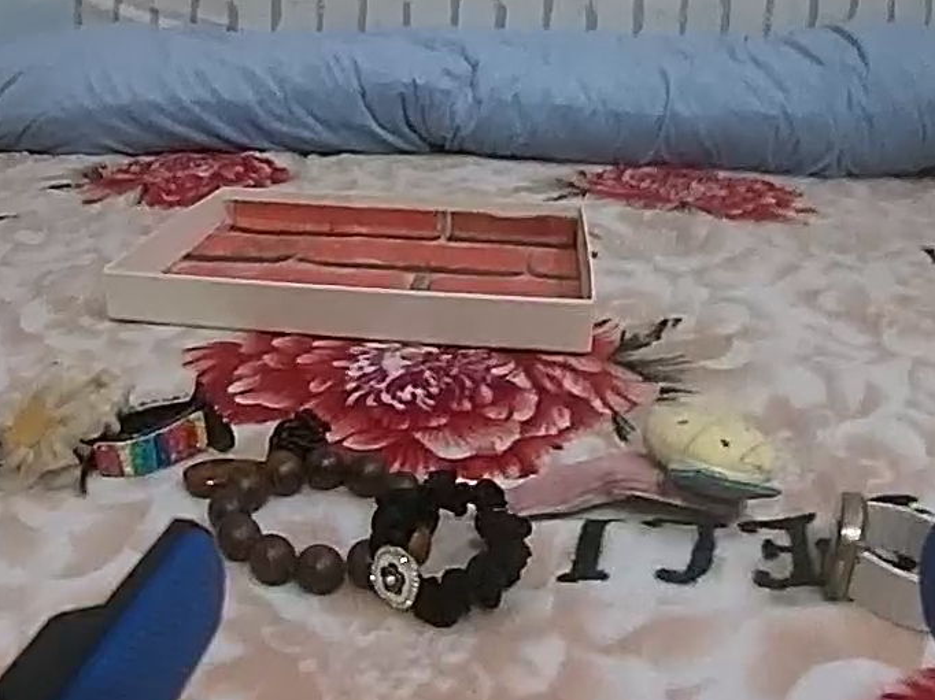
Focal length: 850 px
Edge to edge, how wide is the cream fish-shaped clip?
1. 8.5 cm 2. 6.0 cm
Answer: 2
The cream fish-shaped clip at (705,445) and the silver cuff at (873,537): distance?
1. 4.9 cm 2. 1.8 cm 3. 8.2 cm 4. 2.9 cm
Answer: 3
